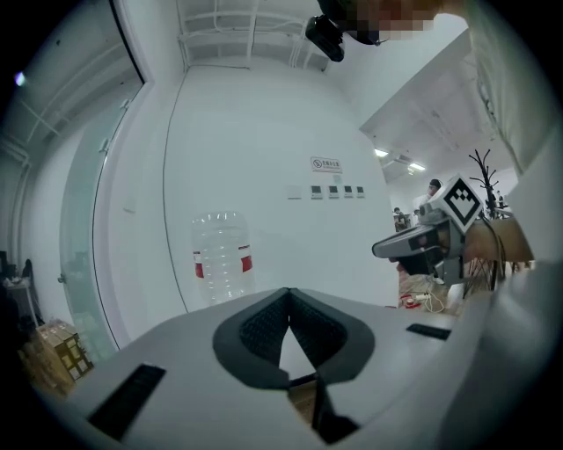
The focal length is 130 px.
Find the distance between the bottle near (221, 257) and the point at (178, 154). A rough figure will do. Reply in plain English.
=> Straight-line distance, the bottle near (221, 257) to the point at (178, 154): 30 inches.
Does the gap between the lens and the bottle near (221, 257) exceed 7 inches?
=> yes
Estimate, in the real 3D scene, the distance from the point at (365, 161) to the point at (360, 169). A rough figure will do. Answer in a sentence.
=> The real-world distance between the point at (365, 161) and the point at (360, 169) is approximately 6 inches.
